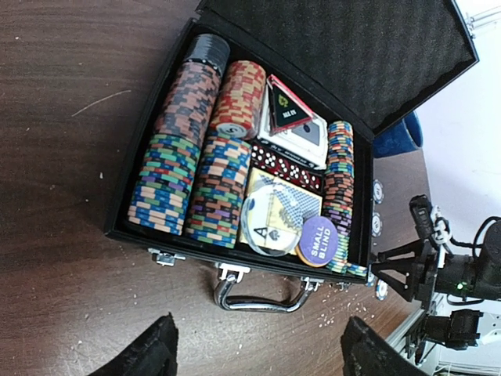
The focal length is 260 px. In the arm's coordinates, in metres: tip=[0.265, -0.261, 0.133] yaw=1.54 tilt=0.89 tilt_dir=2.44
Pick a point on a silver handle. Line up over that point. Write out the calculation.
Silver handle: at (230, 303)
Going straight down, the gripper lands at: (164, 290)
Gap right in the picture: about 0.055 m
Gap up in the picture: about -0.011 m
Picture right, in the arm's axes = (cos(yaw), sin(yaw)) = (cos(1.54), sin(1.54)) = (0.031, 1.000)
Picture up, in the arm's axes = (-sin(yaw), cos(yaw)) = (-1.000, 0.031)
Move = gap right * picture right + gap up * picture up = 0.055 * (0.031, 1.000) + (-0.011) * (-1.000, 0.031) = (0.013, 0.055) m
Target = tip + move = (0.265, -0.261) + (0.013, 0.055) = (0.278, -0.206) m
Length of the move = sqrt(0.013^2 + 0.055^2) = 0.057 m
Lined up before the move (within 0.02 m)? 0.057 >= 0.02, so no
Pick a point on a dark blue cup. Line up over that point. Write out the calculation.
Dark blue cup: at (402, 139)
Going straight down, the gripper lands at: (164, 290)
Gap right in the picture: about 0.296 m
Gap up in the picture: about 0.189 m
Picture right, in the arm's axes = (cos(yaw), sin(yaw)) = (cos(1.54), sin(1.54)) = (0.031, 1.000)
Picture up, in the arm's axes = (-sin(yaw), cos(yaw)) = (-1.000, 0.031)
Move = gap right * picture right + gap up * picture up = 0.296 * (0.031, 1.000) + 0.189 * (-1.000, 0.031) = (-0.180, 0.302) m
Target = tip + move = (0.265, -0.261) + (-0.180, 0.302) = (0.085, 0.041) m
Length of the move = sqrt((-0.180)^2 + 0.302^2) = 0.352 m
Lined up before the move (within 0.02 m)? 0.352 >= 0.02, so no
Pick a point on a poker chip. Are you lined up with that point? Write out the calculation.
Poker chip: at (237, 113)
Going straight down, the gripper lands at: (164, 290)
Gap right in the picture: about 0.035 m
Gap up in the picture: about 0.141 m
Picture right, in the arm's axes = (cos(yaw), sin(yaw)) = (cos(1.54), sin(1.54)) = (0.031, 1.000)
Picture up, in the arm's axes = (-sin(yaw), cos(yaw)) = (-1.000, 0.031)
Move = gap right * picture right + gap up * picture up = 0.035 * (0.031, 1.000) + 0.141 * (-1.000, 0.031) = (-0.140, 0.039) m
Target = tip + move = (0.265, -0.261) + (-0.140, 0.039) = (0.125, -0.222) m
Length of the move = sqrt((-0.140)^2 + 0.039^2) = 0.145 m
Lined up (within 0.02 m)? 0.145 >= 0.02, so no
